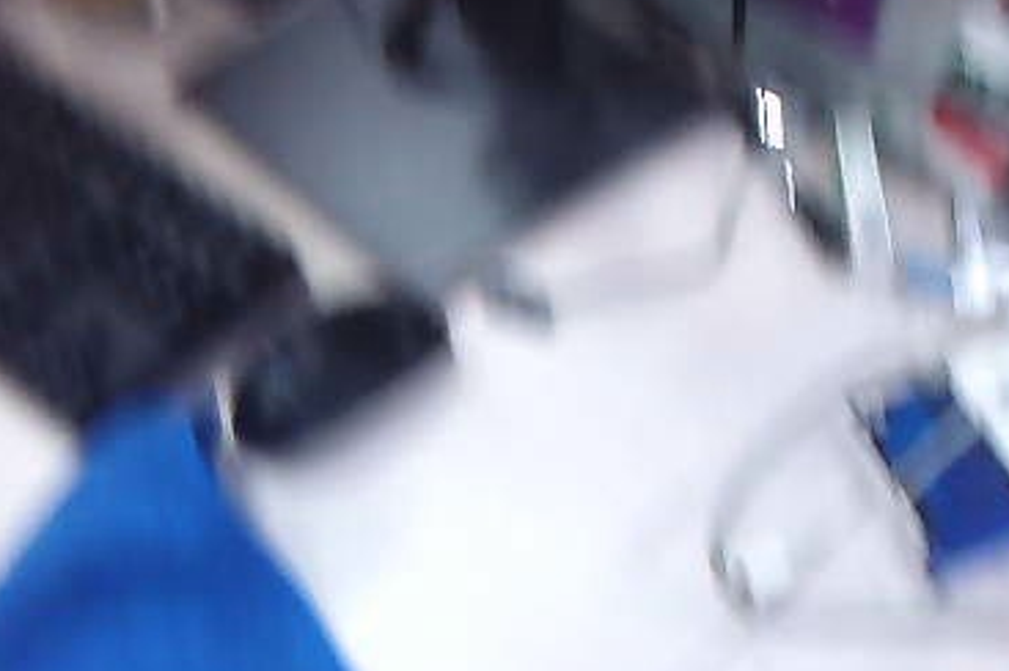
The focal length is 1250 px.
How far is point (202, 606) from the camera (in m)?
0.520
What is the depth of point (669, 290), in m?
0.640
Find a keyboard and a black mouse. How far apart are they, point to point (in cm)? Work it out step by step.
Keyboard: pixel (89, 268), depth ≈ 60.4 cm
Black mouse: pixel (334, 358), depth ≈ 57.9 cm
Offset in the image plane ≈ 13.1 cm
Depth offset = 60.4 - 57.9 = 2.5 cm
Straight-line distance = √(offset in the image plane² + depth offset²) = √(13.1² + 2.5²) = 13.3 cm
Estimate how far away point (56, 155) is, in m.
0.640
